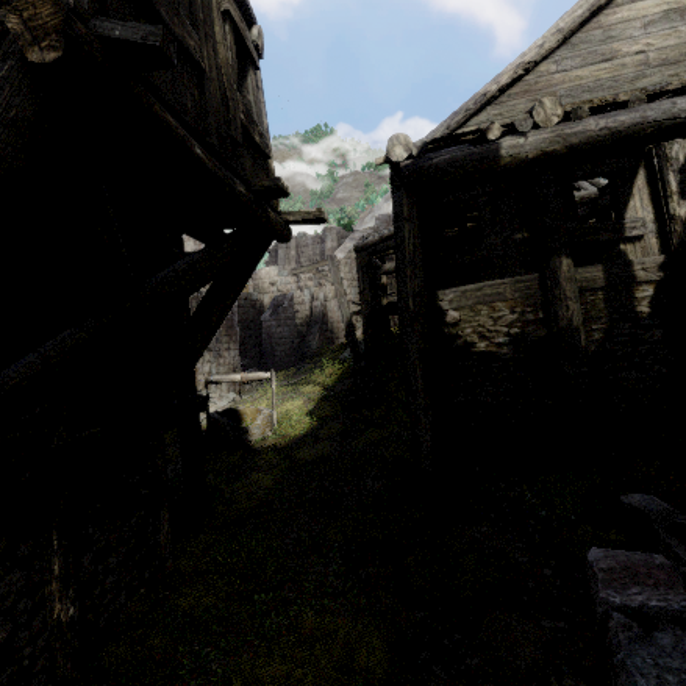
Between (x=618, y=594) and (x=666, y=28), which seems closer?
(x=618, y=594)

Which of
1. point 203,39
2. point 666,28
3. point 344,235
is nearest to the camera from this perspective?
point 203,39

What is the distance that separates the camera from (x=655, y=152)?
9196 mm

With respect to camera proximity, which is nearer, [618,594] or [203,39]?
[618,594]

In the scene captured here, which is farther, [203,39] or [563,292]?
[563,292]

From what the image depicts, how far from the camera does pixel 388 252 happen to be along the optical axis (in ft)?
78.3

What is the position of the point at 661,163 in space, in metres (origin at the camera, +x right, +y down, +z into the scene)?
(5.53, -3.18, 9.14)

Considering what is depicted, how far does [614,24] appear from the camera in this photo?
933 cm

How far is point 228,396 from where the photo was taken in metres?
21.2

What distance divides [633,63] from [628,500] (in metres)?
7.86

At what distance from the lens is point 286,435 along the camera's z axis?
1465 centimetres

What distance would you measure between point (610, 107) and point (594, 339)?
12.9 ft

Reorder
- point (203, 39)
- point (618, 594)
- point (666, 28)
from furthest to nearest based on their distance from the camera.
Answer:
point (666, 28), point (203, 39), point (618, 594)

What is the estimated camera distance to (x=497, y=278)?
9.77m

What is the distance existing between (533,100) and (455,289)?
391cm

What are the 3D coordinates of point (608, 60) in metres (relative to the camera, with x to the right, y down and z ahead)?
(4.85, -5.25, 9.44)

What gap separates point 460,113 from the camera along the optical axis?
32.3 feet

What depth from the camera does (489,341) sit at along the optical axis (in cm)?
985

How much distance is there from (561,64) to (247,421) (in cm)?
1206

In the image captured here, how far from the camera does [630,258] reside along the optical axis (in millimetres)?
9454

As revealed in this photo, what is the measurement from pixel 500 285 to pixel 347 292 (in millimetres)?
23858

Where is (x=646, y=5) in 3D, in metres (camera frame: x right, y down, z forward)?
(5.41, -6.11, 9.21)

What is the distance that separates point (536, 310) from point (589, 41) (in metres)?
5.08
